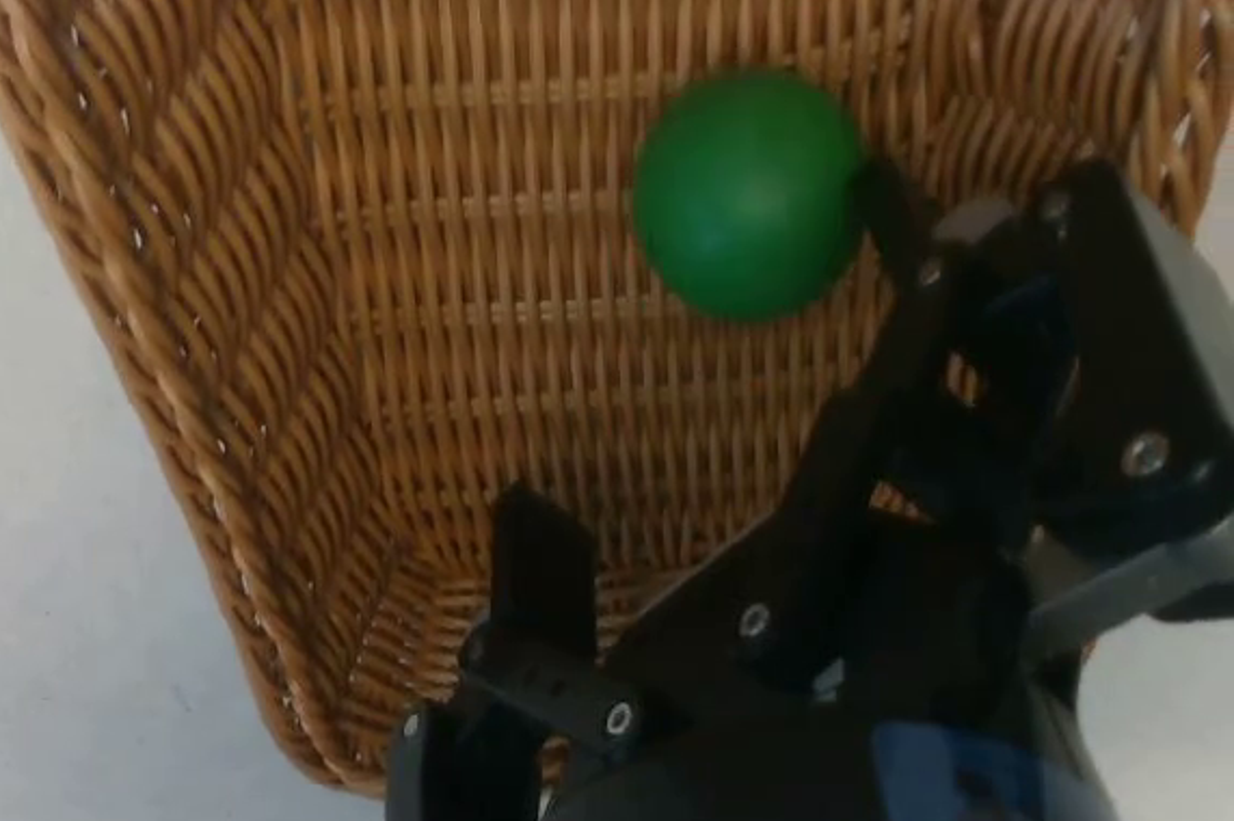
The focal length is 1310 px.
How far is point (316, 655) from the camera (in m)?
0.317
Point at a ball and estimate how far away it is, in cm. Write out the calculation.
Position in the image: (746, 225)
Edge pixels: (744, 320), (751, 70)
Apparent size = sqrt((751 - 744)^2 + (320 - 70)^2) = 250 px
Real size: about 4.7 cm
Depth = focal length * real size / apparent size = 1310 * 4.7 / 250 = 24.6 cm
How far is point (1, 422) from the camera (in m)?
0.341
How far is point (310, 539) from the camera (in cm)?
30.4
